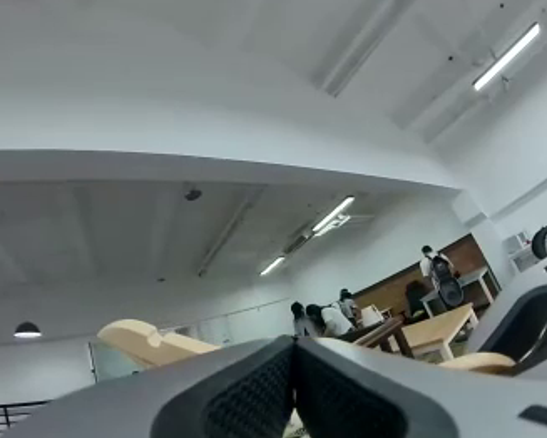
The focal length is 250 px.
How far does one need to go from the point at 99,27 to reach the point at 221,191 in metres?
2.745

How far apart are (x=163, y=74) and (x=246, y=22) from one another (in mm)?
1126

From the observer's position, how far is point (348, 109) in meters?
2.823

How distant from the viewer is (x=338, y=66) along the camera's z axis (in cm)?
255.1

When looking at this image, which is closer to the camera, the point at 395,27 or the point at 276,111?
the point at 276,111

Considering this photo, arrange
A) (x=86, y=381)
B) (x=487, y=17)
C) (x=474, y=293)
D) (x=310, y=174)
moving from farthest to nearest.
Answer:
(x=86, y=381), (x=474, y=293), (x=487, y=17), (x=310, y=174)

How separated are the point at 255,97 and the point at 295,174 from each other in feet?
2.484

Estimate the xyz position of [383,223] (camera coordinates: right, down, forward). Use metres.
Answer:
(2.405, 0.095, 5.237)

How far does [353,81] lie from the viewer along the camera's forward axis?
2832 mm

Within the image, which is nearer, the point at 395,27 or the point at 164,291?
the point at 395,27

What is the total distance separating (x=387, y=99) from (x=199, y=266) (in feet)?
17.338

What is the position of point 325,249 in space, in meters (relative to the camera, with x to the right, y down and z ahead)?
(1.340, 0.807, 6.446)

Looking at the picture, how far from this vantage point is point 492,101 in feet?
10.127

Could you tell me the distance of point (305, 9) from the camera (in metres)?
2.062

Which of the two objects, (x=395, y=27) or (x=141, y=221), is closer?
(x=395, y=27)

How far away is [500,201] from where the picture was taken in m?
3.312

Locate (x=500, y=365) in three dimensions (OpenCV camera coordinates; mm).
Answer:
(131, 86, 103)

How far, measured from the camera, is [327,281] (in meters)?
6.450

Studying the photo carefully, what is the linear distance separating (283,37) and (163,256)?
4.604m

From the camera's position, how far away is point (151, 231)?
4.302 meters

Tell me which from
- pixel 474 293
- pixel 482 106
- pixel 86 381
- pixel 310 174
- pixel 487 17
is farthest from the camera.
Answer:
pixel 86 381

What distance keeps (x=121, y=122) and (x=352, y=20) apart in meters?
2.551

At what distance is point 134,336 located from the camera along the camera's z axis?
13.4 centimetres
